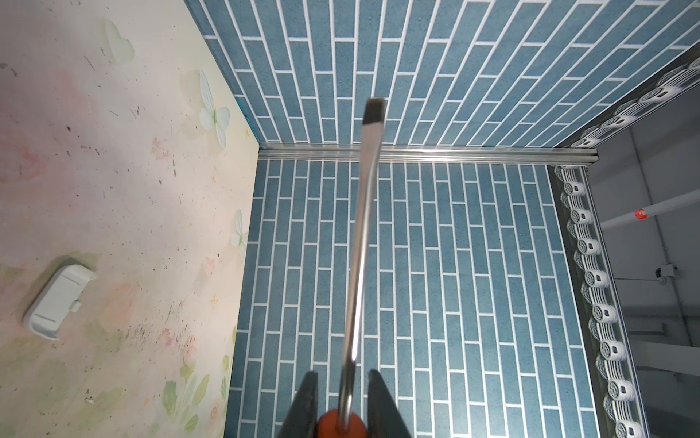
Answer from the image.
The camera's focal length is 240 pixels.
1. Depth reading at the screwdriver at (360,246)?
About 74 mm
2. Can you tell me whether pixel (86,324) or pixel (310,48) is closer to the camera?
Pixel (86,324)
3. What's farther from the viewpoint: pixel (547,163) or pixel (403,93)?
Pixel (547,163)
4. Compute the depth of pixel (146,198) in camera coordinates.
About 299 mm
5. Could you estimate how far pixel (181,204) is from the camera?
About 362 mm
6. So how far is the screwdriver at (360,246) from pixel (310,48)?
About 503 mm
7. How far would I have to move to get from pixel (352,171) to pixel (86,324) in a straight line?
About 619 mm
